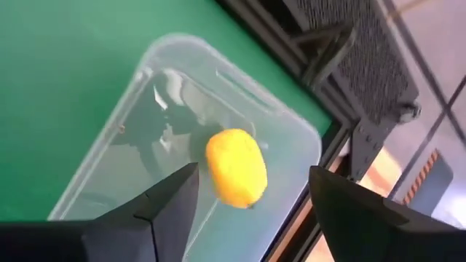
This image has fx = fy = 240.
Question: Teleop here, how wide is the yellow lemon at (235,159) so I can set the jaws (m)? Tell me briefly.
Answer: The yellow lemon at (235,159) has a width of 0.042 m.

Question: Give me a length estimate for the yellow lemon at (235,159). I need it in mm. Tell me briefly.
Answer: Judging from the image, the yellow lemon at (235,159) is about 62 mm long.

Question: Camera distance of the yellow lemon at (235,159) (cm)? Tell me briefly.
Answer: From the viewpoint of this photo, the yellow lemon at (235,159) is 18.0 cm away.

